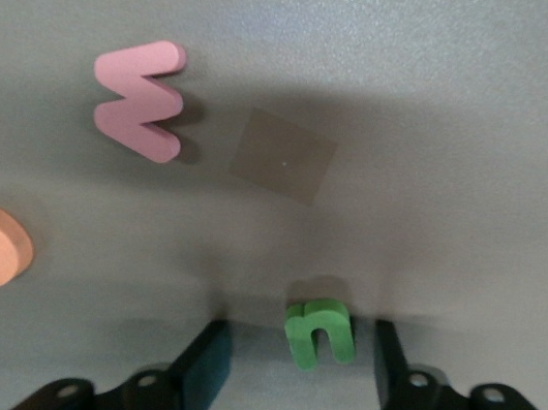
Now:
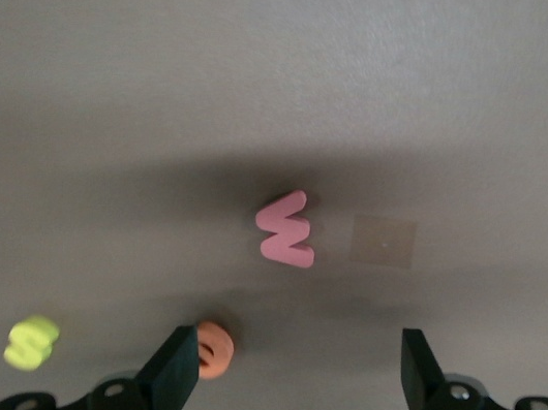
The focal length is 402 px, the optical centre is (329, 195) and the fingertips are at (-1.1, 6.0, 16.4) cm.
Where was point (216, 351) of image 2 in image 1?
out of view
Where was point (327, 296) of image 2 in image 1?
[184, 214]
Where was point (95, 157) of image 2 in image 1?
out of view
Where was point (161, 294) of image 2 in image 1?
out of view
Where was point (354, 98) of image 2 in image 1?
out of view
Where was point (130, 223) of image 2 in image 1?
out of view
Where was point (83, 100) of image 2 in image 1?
out of view
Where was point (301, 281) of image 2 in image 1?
[149, 181]
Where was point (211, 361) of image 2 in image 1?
out of view
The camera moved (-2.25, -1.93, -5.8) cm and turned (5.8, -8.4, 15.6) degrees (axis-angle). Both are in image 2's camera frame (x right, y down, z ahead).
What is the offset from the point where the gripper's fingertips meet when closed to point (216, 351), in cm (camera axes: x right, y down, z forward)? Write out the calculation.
Same point in image 1: out of view, so can't triangulate
Depth by eye ≈ 19.8 cm
Right of the camera = (x - centre x) · depth / focal length = (216 - 329) · 19.8 / 402 = -5.6 cm
Down from the camera = (y - centre y) · depth / focal length = (351 - 195) · 19.8 / 402 = 7.7 cm
From the fingertips = (right, down, depth) - fingertips = (-5.6, 7.7, 19.8) - (-1.1, 6.0, 16.4) = (-4.5, 1.7, 3.4) cm
Would the fingertips close on that exact spot? no
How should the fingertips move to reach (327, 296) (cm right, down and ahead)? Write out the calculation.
Same point in image 1: (184, 214)
Lens distortion: small
Corrected for the turn = (184, 214) rotated by (-5.8, 8.4, -15.6) degrees = (261, 283)
Disparity in x = 261 - 327 = -66 px
Pixels from centre = 261 - 329 = -68 px
Depth = (focal length · move right - pixels from centre · move ahead) / disparity = (402 · (-2.25) - (-68) · (-5.8)) / (-66) = (-904.5 - 394.4) / (-66) = -1298.9 / (-66) = 19.7 cm
Right of the camera = (x - centre x) · depth / focal length = (327 - 329) · 19.7 / 402 = -0.1 cm
Down from the camera = (y - centre y) · depth / focal length = (296 - 195) · 19.7 / 402 = 4.9 cm
From the fingertips = (right, down, depth) - fingertips = (-0.1, 4.9, 19.7) - (-1.1, 6.0, 16.4) = (1.0, -1.1, 3.3) cm
Would the fingertips close on that exact spot? no
